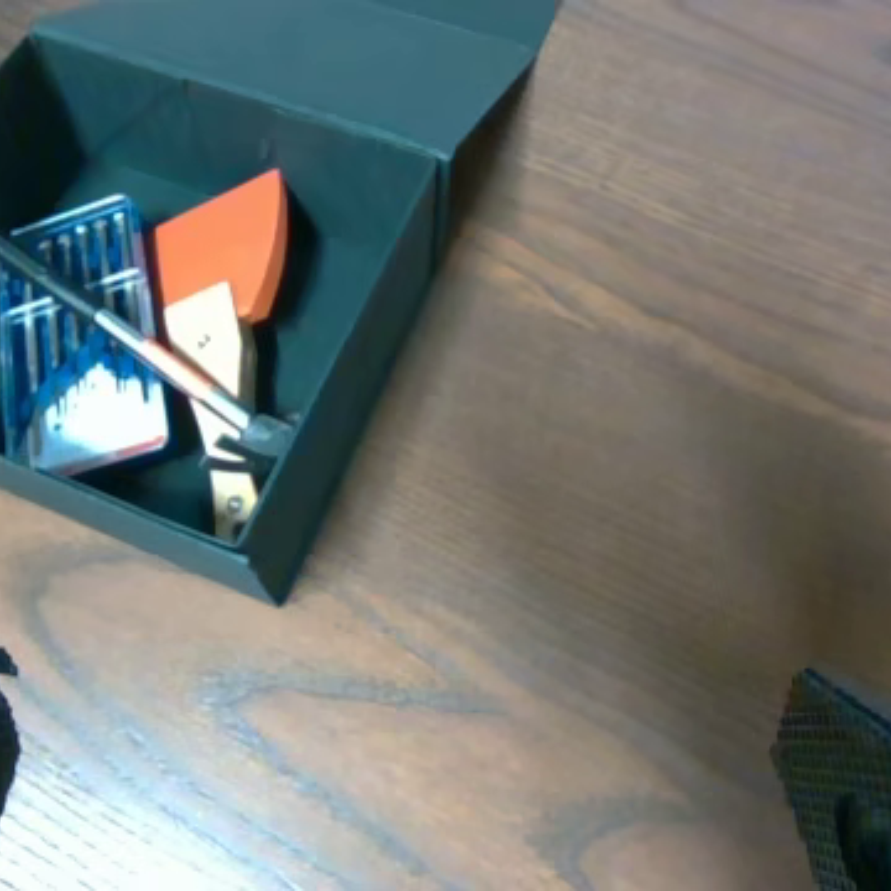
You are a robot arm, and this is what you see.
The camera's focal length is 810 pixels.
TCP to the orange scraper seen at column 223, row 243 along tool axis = 29.4 cm.
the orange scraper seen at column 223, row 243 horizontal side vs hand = Left.
